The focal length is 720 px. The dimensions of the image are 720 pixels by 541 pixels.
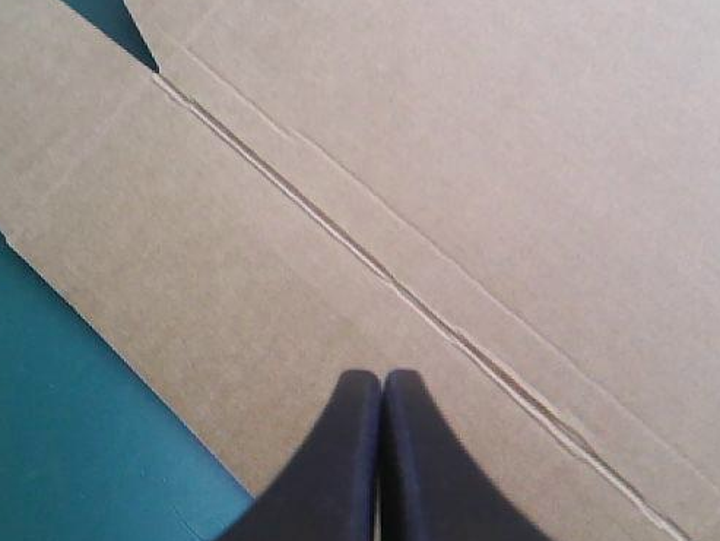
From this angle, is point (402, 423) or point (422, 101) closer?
point (402, 423)

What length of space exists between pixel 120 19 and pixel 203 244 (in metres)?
0.130

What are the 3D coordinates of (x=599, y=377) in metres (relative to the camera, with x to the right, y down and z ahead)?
(0.093, 0.041, 0.281)

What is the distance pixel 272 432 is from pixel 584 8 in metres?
0.227

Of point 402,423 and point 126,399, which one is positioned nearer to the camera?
point 402,423

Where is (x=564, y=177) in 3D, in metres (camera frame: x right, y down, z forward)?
(0.086, -0.039, 0.300)

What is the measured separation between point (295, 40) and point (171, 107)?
68 mm

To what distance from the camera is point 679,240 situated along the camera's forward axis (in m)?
0.289

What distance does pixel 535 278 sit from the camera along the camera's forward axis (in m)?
0.294

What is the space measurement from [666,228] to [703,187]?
0.076 ft

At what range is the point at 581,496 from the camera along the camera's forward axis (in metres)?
0.276

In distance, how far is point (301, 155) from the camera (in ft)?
1.068

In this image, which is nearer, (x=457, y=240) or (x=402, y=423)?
(x=402, y=423)

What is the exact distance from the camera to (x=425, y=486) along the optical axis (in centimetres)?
8.5

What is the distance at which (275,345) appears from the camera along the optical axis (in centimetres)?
30.8

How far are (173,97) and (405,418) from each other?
0.904 feet

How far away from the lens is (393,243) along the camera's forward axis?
31.1cm

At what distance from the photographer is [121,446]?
0.299 metres

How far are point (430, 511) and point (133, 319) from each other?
256mm

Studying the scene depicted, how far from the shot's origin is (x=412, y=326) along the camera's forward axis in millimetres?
307

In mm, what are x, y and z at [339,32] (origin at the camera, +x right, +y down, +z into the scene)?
(-9, -109, 327)
